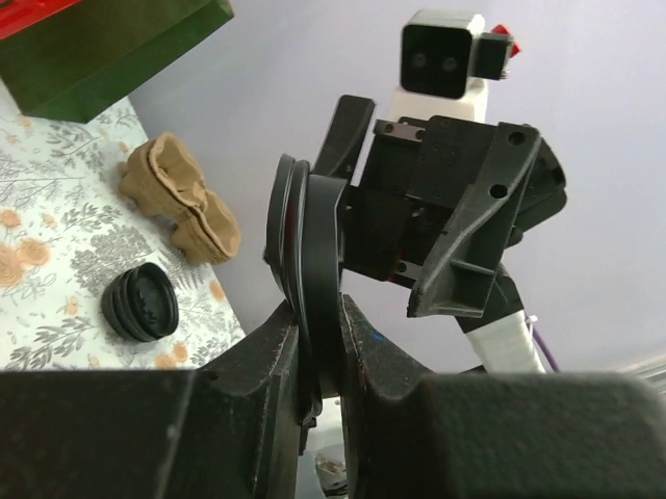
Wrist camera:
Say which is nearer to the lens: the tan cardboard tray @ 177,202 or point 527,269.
the tan cardboard tray @ 177,202
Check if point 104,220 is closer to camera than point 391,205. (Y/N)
N
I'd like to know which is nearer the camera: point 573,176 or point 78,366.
point 78,366
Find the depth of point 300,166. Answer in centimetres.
roughly 12.2 centimeters
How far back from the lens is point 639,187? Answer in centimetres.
roughly 64.7 centimeters
